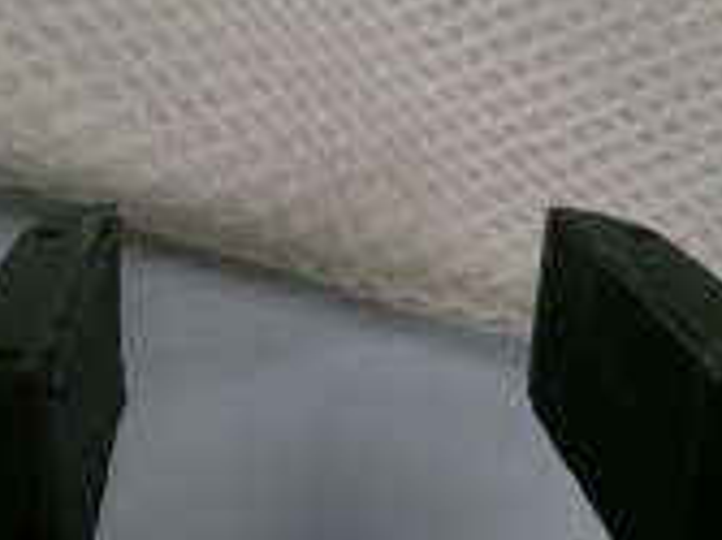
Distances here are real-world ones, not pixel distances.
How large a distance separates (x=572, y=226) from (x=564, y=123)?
7.7 centimetres

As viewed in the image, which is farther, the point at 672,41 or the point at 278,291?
the point at 672,41

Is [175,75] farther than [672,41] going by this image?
No

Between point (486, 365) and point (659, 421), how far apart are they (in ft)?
0.231

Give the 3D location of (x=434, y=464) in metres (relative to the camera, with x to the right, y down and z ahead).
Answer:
(0.011, 0.029, 0.143)

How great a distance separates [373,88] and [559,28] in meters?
0.042

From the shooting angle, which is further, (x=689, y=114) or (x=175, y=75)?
(x=689, y=114)

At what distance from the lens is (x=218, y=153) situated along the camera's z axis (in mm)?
139

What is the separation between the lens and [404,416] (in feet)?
0.472

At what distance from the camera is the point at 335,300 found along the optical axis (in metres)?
0.146

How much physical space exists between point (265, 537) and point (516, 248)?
0.215ft

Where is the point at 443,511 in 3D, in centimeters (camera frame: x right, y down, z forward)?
(1.2, 3.6, 14.2)

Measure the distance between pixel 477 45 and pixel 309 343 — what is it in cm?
6.5

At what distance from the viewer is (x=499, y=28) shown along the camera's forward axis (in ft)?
0.566

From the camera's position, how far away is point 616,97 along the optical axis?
17.9 cm

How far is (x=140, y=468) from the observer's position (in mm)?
125

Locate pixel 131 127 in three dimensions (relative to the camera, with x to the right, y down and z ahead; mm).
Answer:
(-34, -21, 134)

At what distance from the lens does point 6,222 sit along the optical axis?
0.126m

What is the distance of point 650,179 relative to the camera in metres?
0.179

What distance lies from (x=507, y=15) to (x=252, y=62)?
0.173 ft

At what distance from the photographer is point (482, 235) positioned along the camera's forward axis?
6.28 inches
